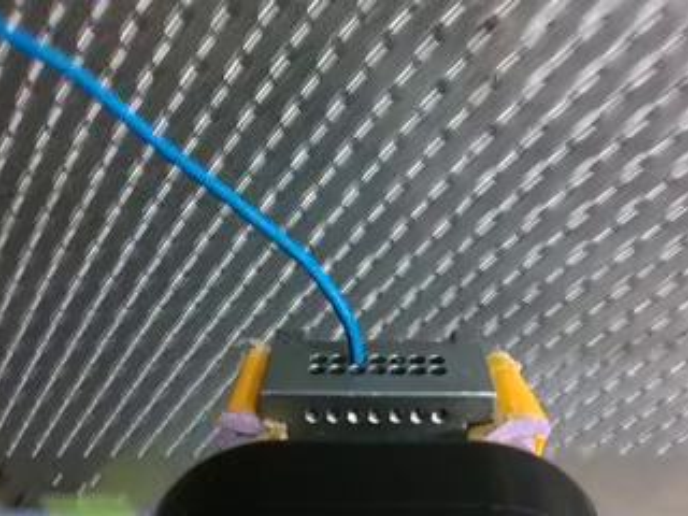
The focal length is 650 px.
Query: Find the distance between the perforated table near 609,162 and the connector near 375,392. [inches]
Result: approx 7.2 in
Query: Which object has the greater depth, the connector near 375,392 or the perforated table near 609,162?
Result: My answer is the perforated table.
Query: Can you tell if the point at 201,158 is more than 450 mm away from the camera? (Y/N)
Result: N.
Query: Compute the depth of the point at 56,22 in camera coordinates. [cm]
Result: 26.8 cm, roughly.
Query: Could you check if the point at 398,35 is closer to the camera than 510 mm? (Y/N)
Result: Y.
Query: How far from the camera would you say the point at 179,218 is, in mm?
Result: About 311 mm from the camera.
